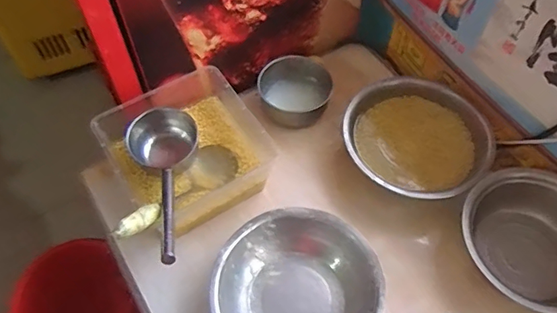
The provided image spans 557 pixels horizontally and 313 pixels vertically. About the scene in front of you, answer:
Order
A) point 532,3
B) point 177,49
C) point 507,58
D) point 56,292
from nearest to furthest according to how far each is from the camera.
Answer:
point 532,3 → point 507,58 → point 177,49 → point 56,292

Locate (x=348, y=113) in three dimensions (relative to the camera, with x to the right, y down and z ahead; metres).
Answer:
(0.157, -0.095, 1.086)

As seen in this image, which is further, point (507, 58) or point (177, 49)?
point (177, 49)

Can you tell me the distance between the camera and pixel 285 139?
1160 millimetres

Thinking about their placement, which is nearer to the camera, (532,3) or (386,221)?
(532,3)

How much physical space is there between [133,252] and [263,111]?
0.455 metres

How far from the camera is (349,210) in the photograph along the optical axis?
1.098m

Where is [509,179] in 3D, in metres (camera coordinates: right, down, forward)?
(0.474, 0.048, 0.990)

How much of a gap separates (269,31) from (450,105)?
0.465m

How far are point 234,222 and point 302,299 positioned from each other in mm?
224

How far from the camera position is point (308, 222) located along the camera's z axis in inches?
37.78

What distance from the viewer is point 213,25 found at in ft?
3.537

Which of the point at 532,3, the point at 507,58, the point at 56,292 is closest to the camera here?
the point at 532,3

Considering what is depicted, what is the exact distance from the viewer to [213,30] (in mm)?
1088

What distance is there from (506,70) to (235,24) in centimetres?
59.6

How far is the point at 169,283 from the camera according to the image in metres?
0.993

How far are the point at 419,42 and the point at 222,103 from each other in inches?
21.41

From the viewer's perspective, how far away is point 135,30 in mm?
1024

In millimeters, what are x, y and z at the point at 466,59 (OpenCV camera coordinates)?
(433, -224, 1112)

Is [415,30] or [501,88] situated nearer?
[501,88]

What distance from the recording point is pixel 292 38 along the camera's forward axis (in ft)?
4.023

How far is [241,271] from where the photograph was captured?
0.974 meters

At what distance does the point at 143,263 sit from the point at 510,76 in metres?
0.850
